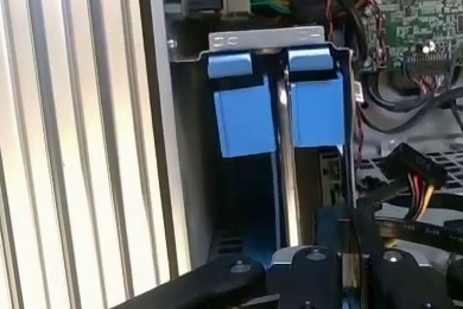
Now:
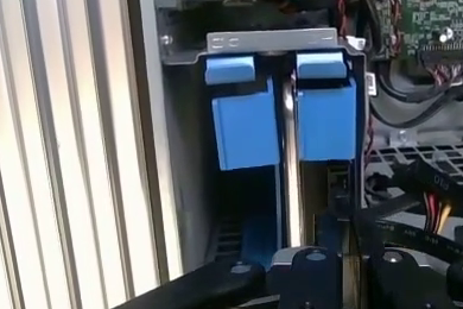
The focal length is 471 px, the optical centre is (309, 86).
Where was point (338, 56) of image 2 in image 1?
[326, 50]
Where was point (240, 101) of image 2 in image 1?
[239, 93]
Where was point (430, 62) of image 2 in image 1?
[415, 73]
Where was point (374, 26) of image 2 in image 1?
[360, 37]
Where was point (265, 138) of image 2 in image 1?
[262, 128]
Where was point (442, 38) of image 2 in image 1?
[425, 50]
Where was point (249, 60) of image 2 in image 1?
[247, 55]
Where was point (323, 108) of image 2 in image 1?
[314, 98]
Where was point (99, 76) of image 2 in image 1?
[103, 96]
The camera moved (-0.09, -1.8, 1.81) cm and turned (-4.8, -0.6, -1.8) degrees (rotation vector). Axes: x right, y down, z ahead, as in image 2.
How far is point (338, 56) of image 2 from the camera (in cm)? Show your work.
Match in image 1: (326, 50)
Lens distortion: small
Without the rotation = (326, 50) rotated by (4.8, 0.6, 1.8) degrees = (333, 11)
Shift in y = 11 - 56 = -45 px
Pixels from centre = 11 - 86 = -75 px
Depth = (focal length * move down - pixels from centre * move ahead) / shift = (471 * (-1.8) - (-75) * 1.81) / (-45) = (-847.8 - (-135.75)) / (-45) = -712.05 / (-45) = 15.8 cm
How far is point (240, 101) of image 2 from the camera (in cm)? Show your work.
Match in image 1: (239, 93)
Lens distortion: small
Without the rotation = (239, 93) rotated by (4.8, 0.6, 1.8) degrees = (244, 51)
Shift in y = 51 - 101 = -50 px
Pixels from centre = 51 - 86 = -35 px
Depth = (focal length * move down - pixels from centre * move ahead) / shift = (471 * (-1.8) - (-35) * 1.81) / (-50) = (-847.8 - (-63.35)) / (-50) = -784.45 / (-50) = 15.7 cm
